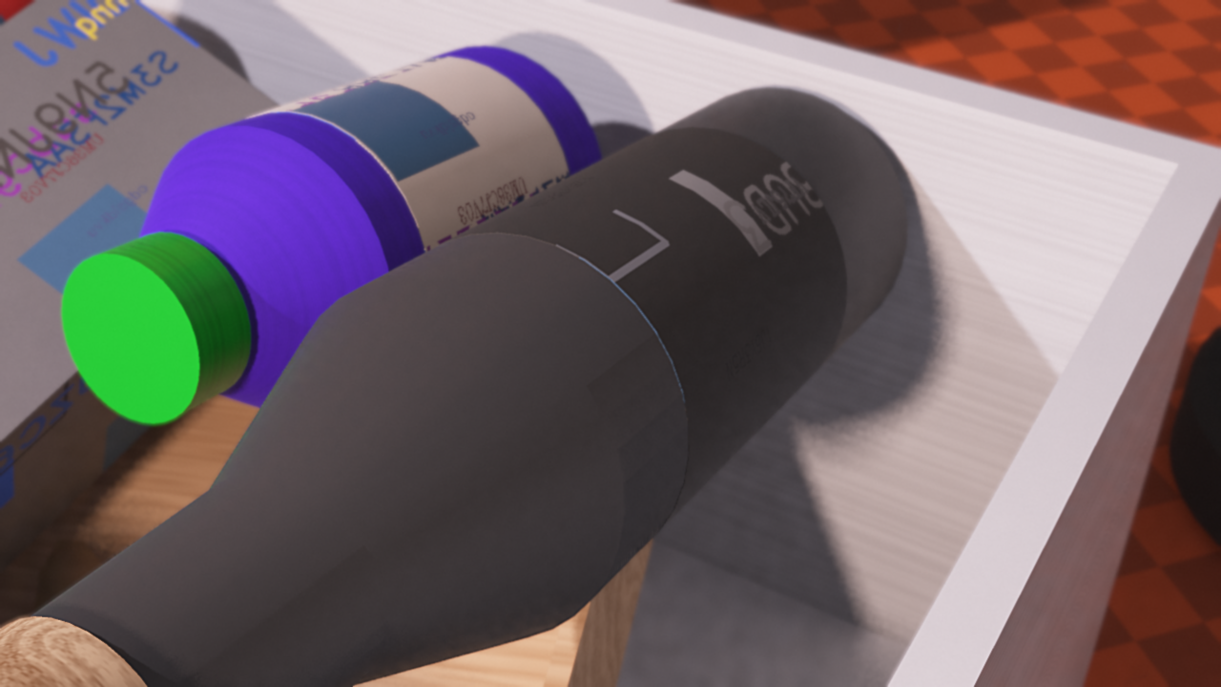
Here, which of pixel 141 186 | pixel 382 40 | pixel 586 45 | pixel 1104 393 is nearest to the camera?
pixel 1104 393

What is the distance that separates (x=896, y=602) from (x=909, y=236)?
0.116 meters

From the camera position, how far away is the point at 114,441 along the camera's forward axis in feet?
1.216

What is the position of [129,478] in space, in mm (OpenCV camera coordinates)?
(-116, 33, 380)

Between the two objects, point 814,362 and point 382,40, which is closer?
point 814,362

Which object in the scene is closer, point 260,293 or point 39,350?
point 260,293

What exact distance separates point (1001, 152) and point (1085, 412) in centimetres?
9.1

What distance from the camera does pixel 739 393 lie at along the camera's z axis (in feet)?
0.861

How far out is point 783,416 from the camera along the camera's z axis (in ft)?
1.324

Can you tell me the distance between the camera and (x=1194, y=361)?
0.478 metres

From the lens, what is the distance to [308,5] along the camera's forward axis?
1.342 feet

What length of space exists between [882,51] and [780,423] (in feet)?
1.086

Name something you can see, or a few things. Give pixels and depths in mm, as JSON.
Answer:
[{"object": "bottle", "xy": [310, 221], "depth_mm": 272}]

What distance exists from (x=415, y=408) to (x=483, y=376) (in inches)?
0.44

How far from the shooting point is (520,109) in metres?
0.325

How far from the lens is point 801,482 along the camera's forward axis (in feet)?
1.357

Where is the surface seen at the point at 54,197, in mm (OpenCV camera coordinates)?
(-118, -31, 334)

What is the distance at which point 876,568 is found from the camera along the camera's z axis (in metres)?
0.417
